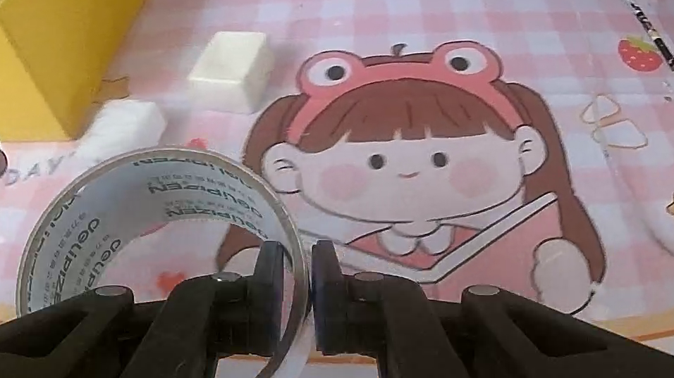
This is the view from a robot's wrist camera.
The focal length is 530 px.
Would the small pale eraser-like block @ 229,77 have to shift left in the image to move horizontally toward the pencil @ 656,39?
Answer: no
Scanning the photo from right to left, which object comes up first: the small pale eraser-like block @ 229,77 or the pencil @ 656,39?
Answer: the pencil
